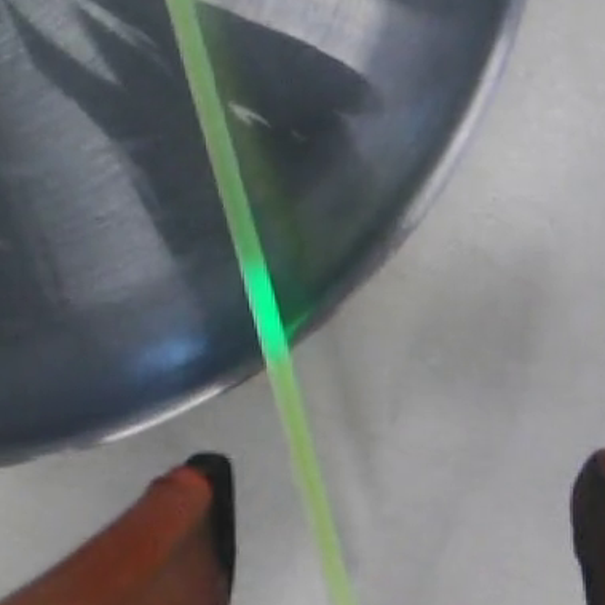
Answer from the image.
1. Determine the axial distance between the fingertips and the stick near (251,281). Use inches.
2.2 inches ahead.
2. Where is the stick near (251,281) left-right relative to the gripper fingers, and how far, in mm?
My estimate is 34 millimetres left.
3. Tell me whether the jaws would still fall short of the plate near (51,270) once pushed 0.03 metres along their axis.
Yes.
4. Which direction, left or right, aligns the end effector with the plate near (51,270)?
Left for the plate near (51,270).
